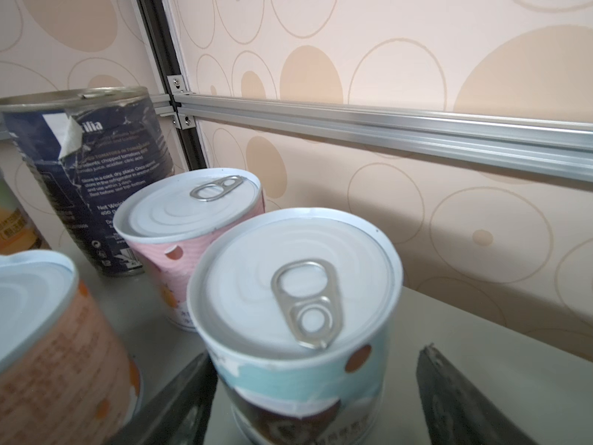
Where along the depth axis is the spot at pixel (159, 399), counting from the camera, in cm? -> 7.3 cm
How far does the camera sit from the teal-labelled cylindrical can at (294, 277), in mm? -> 81 mm
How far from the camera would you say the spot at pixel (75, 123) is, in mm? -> 139 mm
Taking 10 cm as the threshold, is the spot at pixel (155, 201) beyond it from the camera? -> Yes
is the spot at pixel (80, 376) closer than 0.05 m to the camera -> No
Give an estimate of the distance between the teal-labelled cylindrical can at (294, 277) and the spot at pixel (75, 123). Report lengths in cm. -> 14.2 cm
